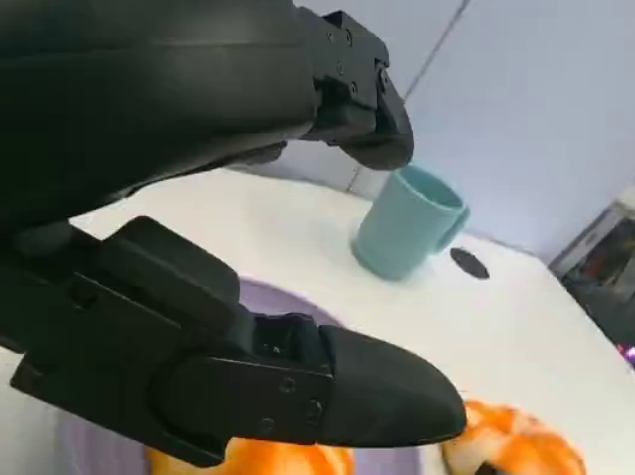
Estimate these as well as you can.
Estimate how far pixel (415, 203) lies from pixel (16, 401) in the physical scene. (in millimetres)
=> 351 mm
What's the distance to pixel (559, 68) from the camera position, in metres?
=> 0.565 m
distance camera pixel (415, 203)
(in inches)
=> 18.0 in
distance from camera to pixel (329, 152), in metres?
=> 0.584 m
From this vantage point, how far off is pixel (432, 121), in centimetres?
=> 58.2 cm
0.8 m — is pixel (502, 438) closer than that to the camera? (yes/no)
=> yes
